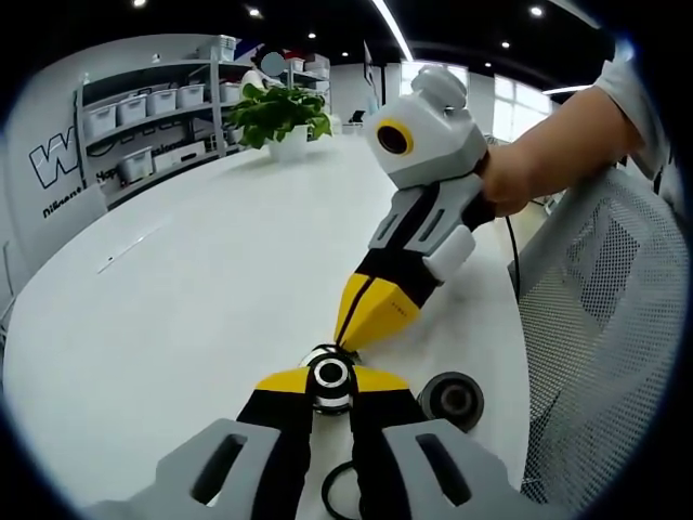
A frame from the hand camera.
Between the pinched metal wheel at 330,372 and pixel 192,262, the one more in the foreground is the pinched metal wheel at 330,372.
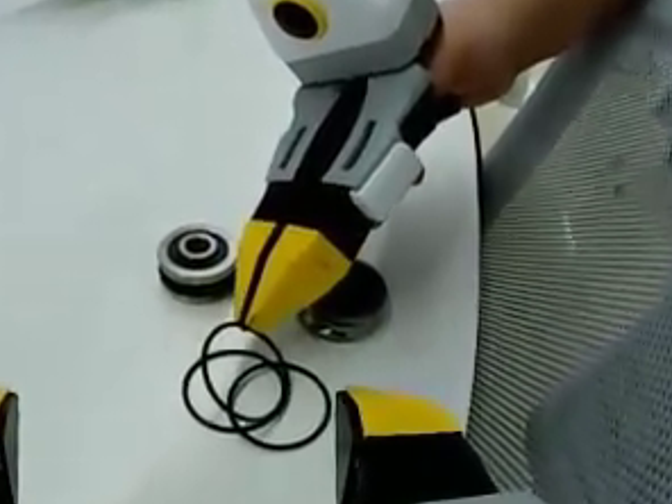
Between pixel 78,55 and pixel 262,427, the one more in the foreground is pixel 262,427.
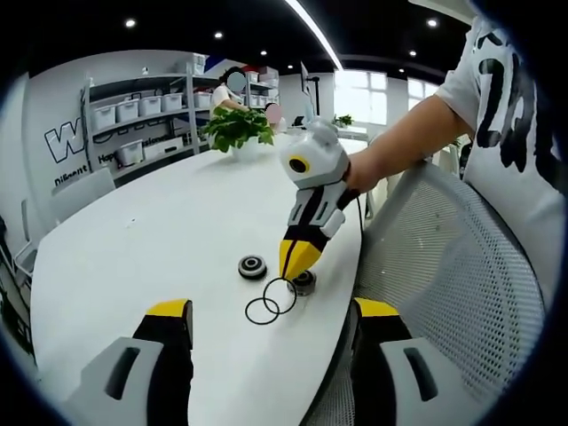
Between pixel 300,98 and pixel 304,82, the one more in the foreground is pixel 304,82.
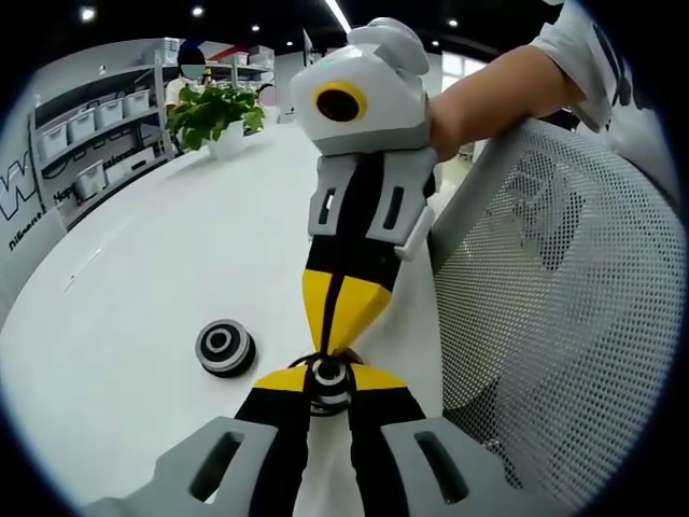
Between pixel 472,211 and the small metal wheel at 328,391, the one more in the foreground is the small metal wheel at 328,391.
